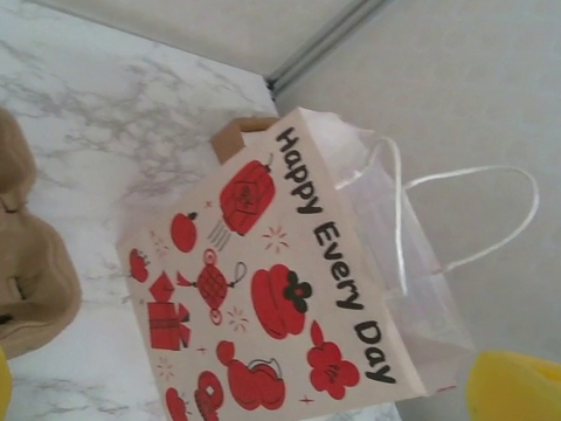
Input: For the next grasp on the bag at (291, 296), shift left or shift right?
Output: right
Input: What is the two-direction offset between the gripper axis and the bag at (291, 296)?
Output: 3.8 centimeters to the right, then 13.9 centimeters down
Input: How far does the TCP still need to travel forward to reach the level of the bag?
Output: 20.3 centimeters
